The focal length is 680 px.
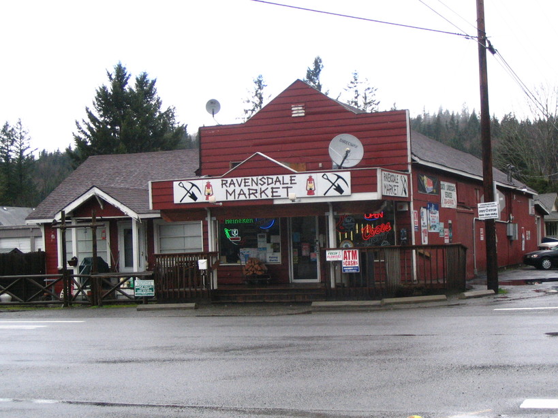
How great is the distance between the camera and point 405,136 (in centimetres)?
2041

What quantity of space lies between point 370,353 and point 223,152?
527 inches

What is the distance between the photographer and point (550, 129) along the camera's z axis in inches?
2511

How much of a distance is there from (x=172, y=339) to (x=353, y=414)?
6510 mm

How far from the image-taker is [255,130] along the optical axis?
22.0 metres

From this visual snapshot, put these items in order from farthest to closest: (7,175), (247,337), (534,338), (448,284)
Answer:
1. (7,175)
2. (448,284)
3. (247,337)
4. (534,338)

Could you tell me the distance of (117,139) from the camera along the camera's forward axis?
5581 centimetres

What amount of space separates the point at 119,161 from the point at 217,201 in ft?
39.0

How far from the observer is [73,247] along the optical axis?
75.6 ft

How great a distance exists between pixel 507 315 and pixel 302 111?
10.3 meters

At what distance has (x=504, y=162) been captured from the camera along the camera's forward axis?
6625 cm

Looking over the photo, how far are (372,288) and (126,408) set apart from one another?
11550mm

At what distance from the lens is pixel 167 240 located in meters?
24.4

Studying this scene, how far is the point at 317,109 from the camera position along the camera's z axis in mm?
21406

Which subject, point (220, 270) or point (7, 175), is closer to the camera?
point (220, 270)

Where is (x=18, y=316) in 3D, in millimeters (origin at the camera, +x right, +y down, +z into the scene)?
(-7449, 3063, 19422)

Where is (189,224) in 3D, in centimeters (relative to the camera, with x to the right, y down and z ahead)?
(-317, 54, 2416)

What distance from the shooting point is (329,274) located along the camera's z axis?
18812 millimetres

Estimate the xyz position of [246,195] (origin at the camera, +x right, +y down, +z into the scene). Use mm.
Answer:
(-907, -376, 19266)

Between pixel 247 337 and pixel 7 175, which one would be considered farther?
pixel 7 175

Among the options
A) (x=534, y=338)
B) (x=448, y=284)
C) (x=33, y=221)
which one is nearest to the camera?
(x=534, y=338)

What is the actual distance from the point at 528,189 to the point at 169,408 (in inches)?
1215
